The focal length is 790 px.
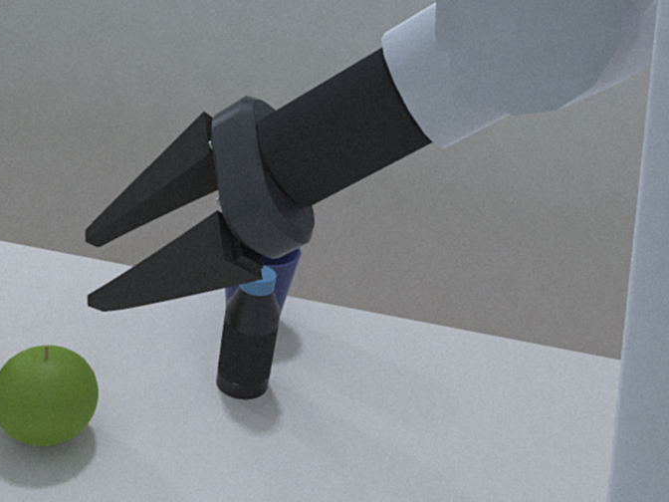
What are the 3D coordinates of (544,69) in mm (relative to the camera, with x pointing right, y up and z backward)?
(80, 69, -303)

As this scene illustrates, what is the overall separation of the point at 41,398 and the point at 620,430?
43.7 centimetres

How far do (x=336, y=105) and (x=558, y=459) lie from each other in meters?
0.48

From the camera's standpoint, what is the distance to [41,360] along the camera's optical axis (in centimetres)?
58.9

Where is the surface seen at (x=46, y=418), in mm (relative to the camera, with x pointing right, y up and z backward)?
(-210, -122, -575)

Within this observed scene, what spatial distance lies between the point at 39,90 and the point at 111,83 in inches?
4.26

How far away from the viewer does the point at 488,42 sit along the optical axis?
0.31 m

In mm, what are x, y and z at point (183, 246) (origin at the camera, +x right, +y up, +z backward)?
(-74, 2, -389)

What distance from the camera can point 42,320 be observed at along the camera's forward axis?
75.4 cm

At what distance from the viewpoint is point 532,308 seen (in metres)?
1.22

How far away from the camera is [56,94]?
112.1 centimetres

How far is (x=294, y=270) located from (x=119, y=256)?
1.789ft

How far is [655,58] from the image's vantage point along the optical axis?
0.757 feet

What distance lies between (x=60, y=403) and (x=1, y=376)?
0.05 metres

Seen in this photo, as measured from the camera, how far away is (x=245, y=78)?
3.580 feet

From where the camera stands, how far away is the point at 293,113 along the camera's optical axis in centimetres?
36.3

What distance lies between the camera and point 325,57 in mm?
1070
